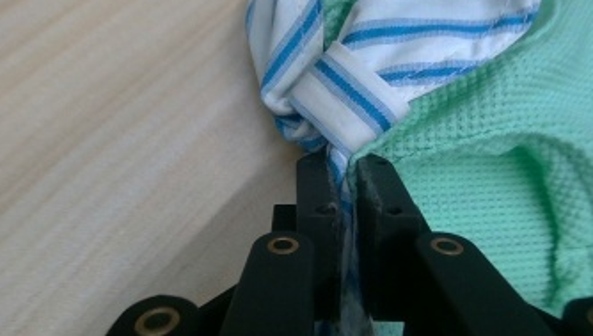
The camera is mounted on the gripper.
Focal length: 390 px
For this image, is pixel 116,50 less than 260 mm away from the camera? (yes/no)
Yes
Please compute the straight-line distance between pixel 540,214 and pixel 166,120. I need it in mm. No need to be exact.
Roughly 125 mm.
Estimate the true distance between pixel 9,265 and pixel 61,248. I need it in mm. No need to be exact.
About 14 mm, straight-line.
